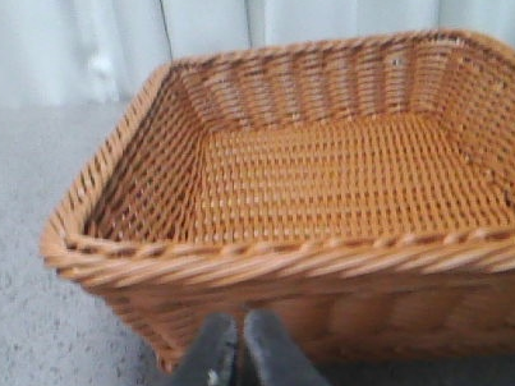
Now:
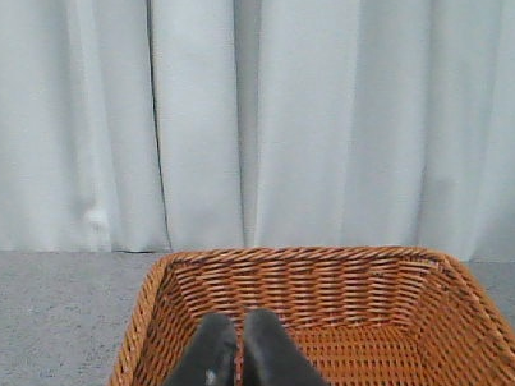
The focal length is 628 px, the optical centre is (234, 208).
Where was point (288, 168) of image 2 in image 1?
out of view
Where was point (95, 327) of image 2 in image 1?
hidden
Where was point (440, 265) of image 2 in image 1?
[461, 39]
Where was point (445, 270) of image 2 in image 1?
[467, 41]
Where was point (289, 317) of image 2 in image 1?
[304, 115]
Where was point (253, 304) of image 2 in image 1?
[265, 106]
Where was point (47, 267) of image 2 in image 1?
[55, 115]
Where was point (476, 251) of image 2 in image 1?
hidden
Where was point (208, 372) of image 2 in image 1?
on the gripper
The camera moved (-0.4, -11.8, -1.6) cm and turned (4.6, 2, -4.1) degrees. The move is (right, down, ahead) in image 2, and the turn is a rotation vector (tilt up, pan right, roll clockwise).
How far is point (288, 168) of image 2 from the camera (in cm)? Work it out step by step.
Match in image 1: out of view, so can't triangulate
Depth by eye: about 64.2 cm
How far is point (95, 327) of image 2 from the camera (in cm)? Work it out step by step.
Match in image 1: hidden, so can't triangulate
Depth by eye: about 54.1 cm
